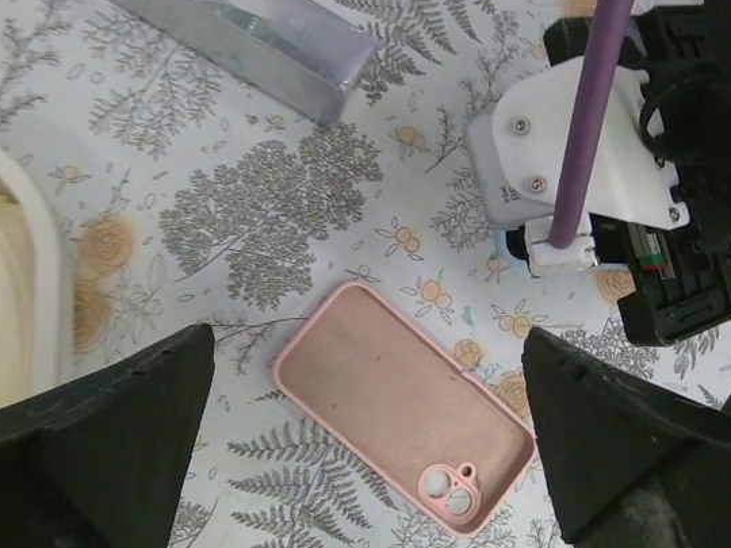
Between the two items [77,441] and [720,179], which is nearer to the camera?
[77,441]

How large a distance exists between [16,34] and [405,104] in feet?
0.71

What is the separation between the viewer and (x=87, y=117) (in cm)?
28.8

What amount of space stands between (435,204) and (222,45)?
0.483ft

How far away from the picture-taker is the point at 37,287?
0.20 m

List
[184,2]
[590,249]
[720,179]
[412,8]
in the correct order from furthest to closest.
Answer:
1. [412,8]
2. [184,2]
3. [720,179]
4. [590,249]

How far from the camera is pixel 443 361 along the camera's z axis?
30.6 centimetres

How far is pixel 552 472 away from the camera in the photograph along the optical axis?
0.402 feet

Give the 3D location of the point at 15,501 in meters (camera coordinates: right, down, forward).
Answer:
(-0.045, 0.029, 0.068)

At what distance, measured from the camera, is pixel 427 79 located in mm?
321

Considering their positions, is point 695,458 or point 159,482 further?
point 159,482

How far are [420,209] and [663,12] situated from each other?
152 millimetres

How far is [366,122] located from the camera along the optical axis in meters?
0.31

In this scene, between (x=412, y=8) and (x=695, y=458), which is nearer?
(x=695, y=458)

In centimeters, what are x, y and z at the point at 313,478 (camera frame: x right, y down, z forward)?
(-2.9, 11.4, 29.5)

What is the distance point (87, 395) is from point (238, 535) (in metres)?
0.23

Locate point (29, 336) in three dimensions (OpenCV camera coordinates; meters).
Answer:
(-0.152, 0.028, 0.238)

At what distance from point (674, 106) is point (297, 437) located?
239 millimetres

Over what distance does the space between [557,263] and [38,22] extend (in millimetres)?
302

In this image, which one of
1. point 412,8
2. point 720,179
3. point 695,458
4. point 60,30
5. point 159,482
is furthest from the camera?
point 412,8

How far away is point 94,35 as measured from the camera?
0.29m

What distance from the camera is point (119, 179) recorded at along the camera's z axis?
11.37 inches

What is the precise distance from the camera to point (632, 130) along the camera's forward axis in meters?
0.18
